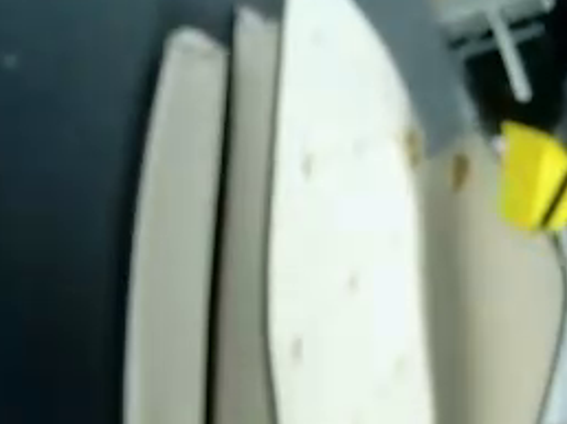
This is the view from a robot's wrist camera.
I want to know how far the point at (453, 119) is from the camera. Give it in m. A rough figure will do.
0.49
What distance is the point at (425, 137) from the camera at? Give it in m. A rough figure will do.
0.39
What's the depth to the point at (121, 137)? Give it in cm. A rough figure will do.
15
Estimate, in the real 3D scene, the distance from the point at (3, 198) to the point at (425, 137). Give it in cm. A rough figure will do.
35
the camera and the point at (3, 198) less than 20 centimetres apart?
Yes.
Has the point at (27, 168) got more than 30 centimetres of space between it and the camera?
No.
